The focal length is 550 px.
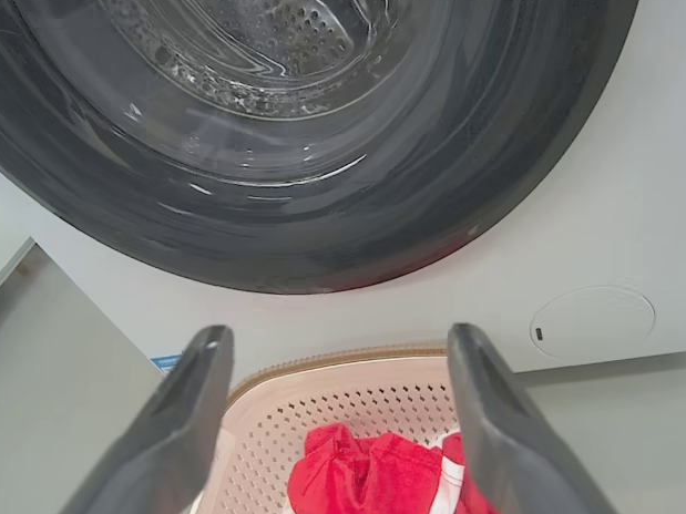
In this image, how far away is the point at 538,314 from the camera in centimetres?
51.2

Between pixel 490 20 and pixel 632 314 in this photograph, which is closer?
pixel 490 20

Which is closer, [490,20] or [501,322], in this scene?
[490,20]

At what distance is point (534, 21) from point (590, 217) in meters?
0.171

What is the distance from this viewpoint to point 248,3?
1.407 feet

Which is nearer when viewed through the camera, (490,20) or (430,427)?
(490,20)

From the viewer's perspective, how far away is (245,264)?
1.573ft

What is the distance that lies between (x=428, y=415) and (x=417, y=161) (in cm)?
25.0

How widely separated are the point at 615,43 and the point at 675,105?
3.40 inches

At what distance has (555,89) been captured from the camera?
36.4cm

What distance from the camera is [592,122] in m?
0.402

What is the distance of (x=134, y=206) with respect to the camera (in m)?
0.483

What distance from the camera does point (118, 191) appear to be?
1.574ft

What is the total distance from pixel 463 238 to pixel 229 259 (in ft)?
0.656

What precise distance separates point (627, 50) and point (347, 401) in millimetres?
371

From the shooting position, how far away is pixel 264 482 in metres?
0.541

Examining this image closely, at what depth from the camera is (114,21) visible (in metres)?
0.439

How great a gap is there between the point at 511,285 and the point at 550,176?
11.0 cm

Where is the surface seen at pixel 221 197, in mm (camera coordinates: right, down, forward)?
(-101, -48, 470)

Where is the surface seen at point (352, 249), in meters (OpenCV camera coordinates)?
(0.009, -0.005, 0.451)

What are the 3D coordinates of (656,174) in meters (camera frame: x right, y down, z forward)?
(0.241, -0.063, 0.419)
